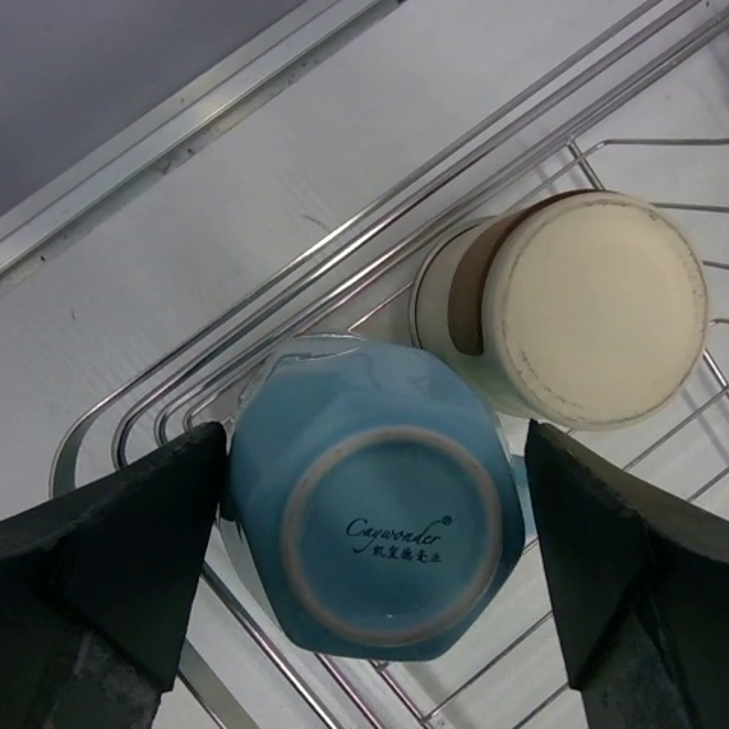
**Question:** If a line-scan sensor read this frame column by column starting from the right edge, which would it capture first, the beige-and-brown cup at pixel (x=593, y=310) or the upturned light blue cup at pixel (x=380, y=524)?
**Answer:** The beige-and-brown cup

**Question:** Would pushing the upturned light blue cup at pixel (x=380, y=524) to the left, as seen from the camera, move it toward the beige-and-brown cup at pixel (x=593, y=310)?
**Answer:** No

